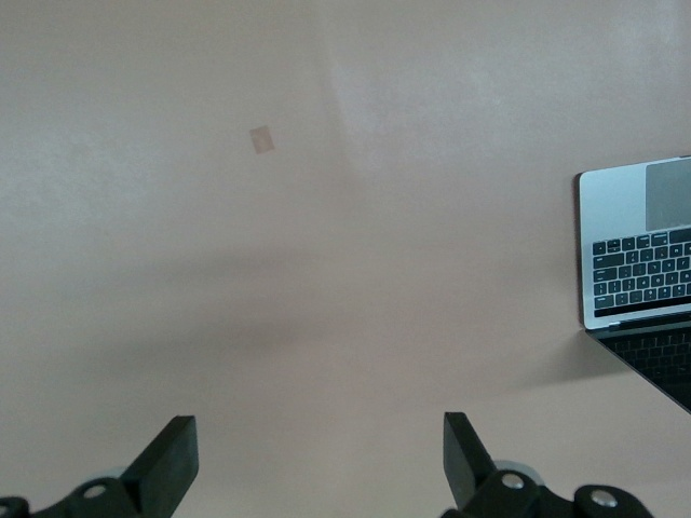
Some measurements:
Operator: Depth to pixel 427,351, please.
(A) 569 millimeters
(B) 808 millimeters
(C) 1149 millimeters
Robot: (A) 569 millimeters
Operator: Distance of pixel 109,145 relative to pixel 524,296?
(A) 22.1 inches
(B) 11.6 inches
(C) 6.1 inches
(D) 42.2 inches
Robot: (A) 22.1 inches
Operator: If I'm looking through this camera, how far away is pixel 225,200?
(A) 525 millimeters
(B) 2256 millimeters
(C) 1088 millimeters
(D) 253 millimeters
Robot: (A) 525 millimeters
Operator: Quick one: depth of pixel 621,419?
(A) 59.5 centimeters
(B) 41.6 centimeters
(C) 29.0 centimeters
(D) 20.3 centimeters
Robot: (A) 59.5 centimeters
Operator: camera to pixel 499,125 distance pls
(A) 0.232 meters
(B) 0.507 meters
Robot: (B) 0.507 meters
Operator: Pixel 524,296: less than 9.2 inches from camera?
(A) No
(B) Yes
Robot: (A) No
